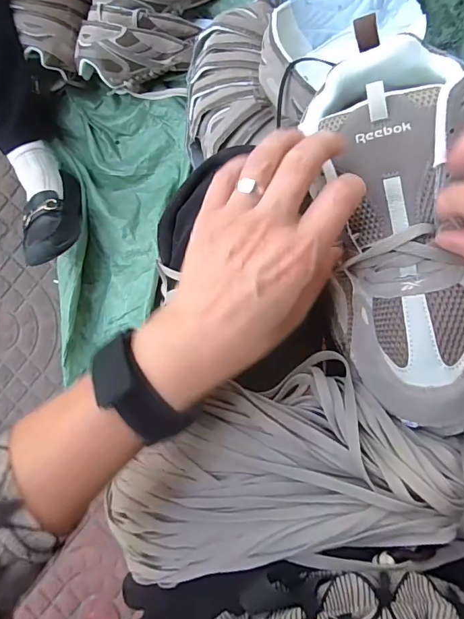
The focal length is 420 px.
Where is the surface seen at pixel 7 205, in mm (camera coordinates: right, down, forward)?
(-465, -221, 850)

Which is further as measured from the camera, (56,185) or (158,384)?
(56,185)

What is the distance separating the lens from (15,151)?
27.57 inches

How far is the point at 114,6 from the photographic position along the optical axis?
63.6 centimetres

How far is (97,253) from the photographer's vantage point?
2.674 feet

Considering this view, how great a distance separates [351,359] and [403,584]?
0.425 feet

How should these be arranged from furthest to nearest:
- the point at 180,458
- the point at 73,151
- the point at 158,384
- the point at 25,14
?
the point at 73,151, the point at 25,14, the point at 180,458, the point at 158,384

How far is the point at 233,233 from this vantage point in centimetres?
22.5

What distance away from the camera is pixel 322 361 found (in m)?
0.34

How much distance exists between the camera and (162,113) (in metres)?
0.77

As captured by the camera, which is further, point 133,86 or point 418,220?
point 133,86

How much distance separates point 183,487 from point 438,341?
7.68 inches

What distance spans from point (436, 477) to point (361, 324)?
100 millimetres

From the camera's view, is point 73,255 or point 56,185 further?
point 73,255

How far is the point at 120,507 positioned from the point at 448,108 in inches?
14.17

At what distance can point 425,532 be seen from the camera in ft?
0.89

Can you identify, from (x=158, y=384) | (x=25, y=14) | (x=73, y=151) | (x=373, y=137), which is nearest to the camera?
(x=158, y=384)

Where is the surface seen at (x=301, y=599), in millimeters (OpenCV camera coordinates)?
(39, 158, 266)

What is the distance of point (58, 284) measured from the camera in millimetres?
800

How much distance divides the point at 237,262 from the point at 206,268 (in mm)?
20

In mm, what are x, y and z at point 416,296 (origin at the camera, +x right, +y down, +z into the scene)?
(118, -11, 269)

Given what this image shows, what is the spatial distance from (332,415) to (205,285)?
0.430 feet

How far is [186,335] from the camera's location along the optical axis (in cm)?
23.2
